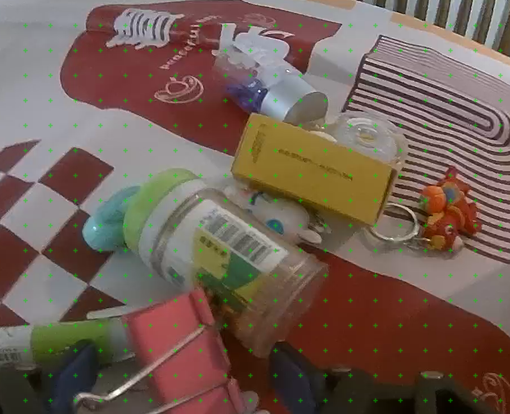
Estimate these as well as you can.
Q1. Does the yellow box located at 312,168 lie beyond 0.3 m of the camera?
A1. No

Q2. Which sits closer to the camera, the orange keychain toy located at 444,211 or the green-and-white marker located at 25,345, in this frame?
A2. green-and-white marker

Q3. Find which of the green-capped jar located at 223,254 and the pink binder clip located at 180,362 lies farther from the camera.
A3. green-capped jar

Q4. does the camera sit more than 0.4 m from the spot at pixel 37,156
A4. No

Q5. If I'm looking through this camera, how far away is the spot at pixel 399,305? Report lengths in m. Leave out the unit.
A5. 0.183

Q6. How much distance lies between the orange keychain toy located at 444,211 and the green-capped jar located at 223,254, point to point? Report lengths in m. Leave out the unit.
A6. 0.129

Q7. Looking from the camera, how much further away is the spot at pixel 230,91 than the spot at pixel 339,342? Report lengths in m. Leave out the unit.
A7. 0.092

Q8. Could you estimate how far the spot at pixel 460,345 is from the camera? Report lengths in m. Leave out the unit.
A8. 0.170

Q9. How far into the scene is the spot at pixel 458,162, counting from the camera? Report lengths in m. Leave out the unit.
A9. 0.243

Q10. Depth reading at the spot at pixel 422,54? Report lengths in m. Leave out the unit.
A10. 0.334

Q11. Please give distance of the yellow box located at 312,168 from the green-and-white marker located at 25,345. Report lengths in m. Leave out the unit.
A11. 0.146

